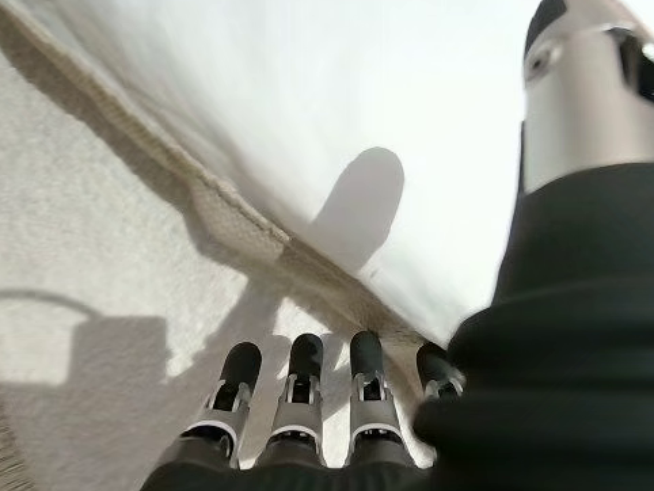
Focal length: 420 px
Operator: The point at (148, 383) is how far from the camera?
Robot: approx. 16.8 cm
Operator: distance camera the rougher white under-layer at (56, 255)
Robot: approx. 17.3 cm
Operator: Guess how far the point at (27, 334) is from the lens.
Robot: approx. 16.8 cm
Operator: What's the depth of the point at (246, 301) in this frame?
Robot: approx. 16.9 cm
